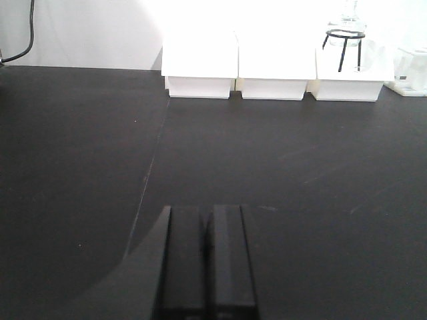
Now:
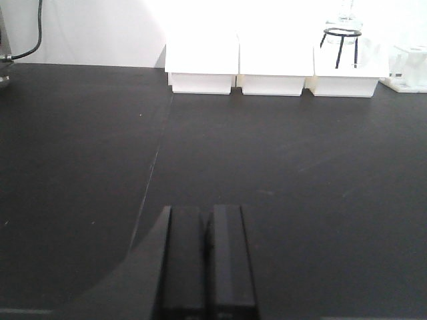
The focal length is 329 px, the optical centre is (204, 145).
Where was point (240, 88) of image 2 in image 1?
[239, 92]
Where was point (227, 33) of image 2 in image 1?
[226, 35]
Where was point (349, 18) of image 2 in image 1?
[352, 19]
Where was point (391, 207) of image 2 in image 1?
[403, 223]
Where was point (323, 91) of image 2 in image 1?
[326, 95]
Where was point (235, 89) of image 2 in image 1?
[234, 93]
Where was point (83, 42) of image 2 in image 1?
[77, 44]
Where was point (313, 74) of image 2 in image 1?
[316, 77]
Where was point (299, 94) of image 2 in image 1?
[300, 98]
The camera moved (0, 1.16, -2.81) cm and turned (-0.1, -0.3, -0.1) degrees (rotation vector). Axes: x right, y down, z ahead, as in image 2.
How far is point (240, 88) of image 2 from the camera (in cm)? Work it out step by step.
Match in image 1: (239, 92)
Lens distortion: small
Corrected for the turn = (239, 92) rotated by (0.1, 0.3, 0.1) degrees = (241, 91)
Disparity in y = 91 - 88 = 3 px, too small to triangulate
Estimated depth ≈ 76.2 cm
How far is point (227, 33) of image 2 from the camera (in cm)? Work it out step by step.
Match in image 1: (226, 35)
Lens distortion: small
Corrected for the turn = (226, 35) rotated by (0.1, 0.3, 0.1) degrees = (228, 34)
Disparity in x = 228 - 227 = 1 px, too small to triangulate
Estimated depth ≈ 71.5 cm
